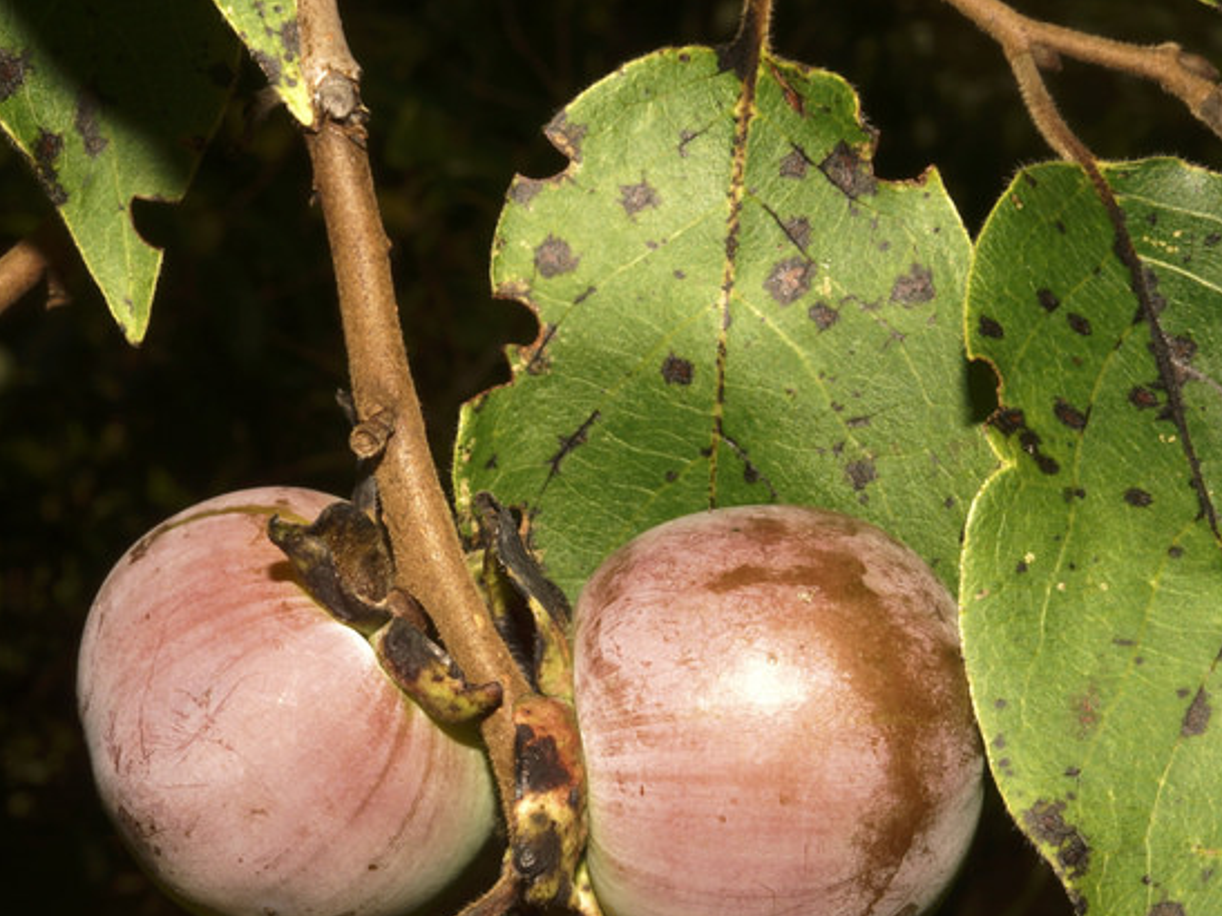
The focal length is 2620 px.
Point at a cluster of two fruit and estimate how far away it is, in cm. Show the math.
Pixel: (675, 716)
Edge pixels: (86, 722), (979, 756)
Span in pixels = sqrt((979 - 86)**2 + (756 - 722)**2) = 894 px
Real span ~ 7.5 cm
Depth = focal length * real span / span in pixels = 2620 * 7.5 / 894 = 22.0 cm
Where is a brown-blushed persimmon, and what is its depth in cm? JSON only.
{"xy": [769, 745], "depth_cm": 21.3}
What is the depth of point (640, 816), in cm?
21.6
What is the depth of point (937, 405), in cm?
23.3
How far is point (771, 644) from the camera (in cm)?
21.4
